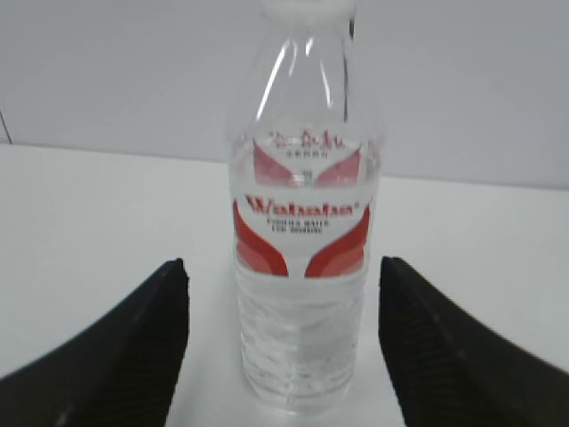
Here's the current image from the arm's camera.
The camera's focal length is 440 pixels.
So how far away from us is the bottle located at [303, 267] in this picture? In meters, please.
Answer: 0.176 meters
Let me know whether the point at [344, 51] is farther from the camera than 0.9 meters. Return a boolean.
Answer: False
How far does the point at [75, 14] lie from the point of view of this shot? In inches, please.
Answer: 16.6 inches
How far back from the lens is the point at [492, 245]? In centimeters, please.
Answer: 35.5 centimeters
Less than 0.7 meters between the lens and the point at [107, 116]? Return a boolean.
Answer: True
